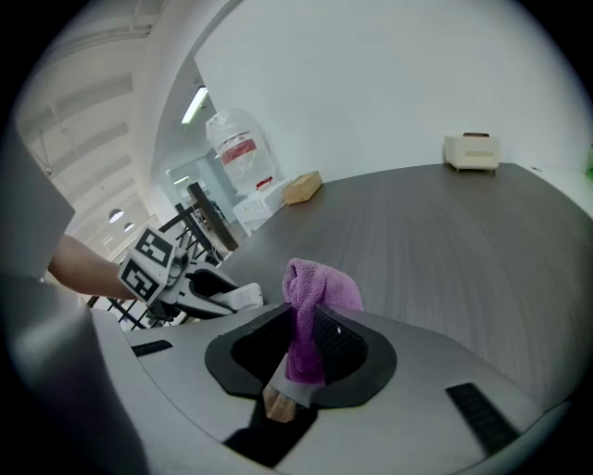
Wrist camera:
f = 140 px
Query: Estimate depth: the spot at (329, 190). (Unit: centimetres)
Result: 61.2 cm
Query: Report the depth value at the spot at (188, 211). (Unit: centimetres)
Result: 151.8 cm
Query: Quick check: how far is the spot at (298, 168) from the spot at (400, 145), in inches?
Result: 21.2 in
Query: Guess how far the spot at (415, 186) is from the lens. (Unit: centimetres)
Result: 36.1 cm
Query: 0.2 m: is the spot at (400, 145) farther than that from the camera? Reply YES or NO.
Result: YES
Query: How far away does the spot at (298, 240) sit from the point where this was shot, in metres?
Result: 0.362 m
